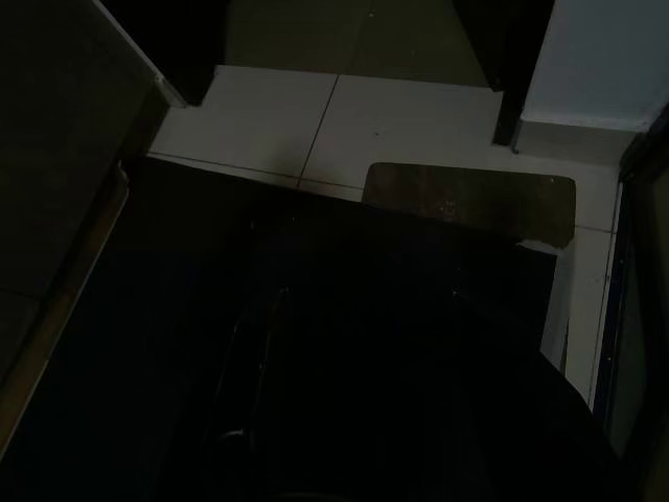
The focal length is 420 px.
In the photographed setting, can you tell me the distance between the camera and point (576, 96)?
63.4 centimetres

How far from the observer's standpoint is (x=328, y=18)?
1.04 meters

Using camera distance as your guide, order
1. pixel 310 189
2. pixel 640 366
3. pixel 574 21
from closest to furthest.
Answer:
pixel 574 21, pixel 640 366, pixel 310 189

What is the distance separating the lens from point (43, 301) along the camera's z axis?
79.9cm

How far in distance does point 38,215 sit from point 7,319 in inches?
7.46

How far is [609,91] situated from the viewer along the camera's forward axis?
1.987 ft

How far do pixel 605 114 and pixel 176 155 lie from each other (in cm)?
83.3

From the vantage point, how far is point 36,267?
0.77m

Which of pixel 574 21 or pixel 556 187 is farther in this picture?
pixel 556 187

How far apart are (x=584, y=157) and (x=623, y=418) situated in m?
0.43

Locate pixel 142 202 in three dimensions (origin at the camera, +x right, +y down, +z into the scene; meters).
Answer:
(-0.424, -0.087, 0.924)

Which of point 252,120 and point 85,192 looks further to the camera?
point 252,120

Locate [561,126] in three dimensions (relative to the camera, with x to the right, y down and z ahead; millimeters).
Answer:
(369, -189, 687)

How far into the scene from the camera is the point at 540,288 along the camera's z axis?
0.68 m

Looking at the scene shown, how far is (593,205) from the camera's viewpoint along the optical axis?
72.4 cm

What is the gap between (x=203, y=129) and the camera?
3.161ft

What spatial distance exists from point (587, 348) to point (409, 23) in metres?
0.78

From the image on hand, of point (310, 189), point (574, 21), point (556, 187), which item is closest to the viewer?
point (574, 21)

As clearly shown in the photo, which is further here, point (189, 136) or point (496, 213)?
point (189, 136)

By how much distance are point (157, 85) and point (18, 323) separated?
551 mm

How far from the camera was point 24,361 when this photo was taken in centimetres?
80.6

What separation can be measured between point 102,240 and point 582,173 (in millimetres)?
963

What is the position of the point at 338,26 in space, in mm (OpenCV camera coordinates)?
(6, -522, 1023)
